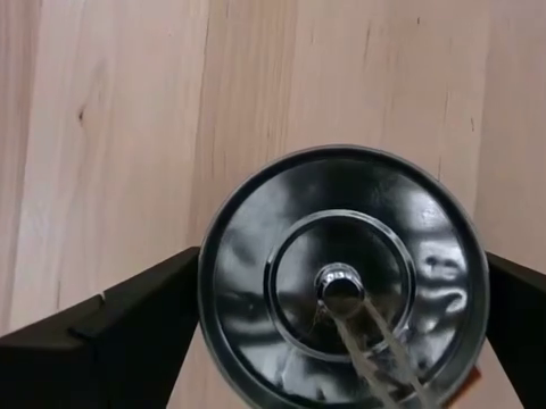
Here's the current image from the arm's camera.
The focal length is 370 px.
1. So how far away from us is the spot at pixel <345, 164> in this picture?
Around 9.4 centimetres.
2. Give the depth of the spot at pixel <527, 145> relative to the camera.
16.2 centimetres.
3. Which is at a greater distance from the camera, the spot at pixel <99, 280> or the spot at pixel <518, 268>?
I think the spot at pixel <99, 280>.
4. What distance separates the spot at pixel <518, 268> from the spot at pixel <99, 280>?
About 18.8 centimetres.
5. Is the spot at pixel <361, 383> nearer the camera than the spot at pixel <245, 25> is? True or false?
True.
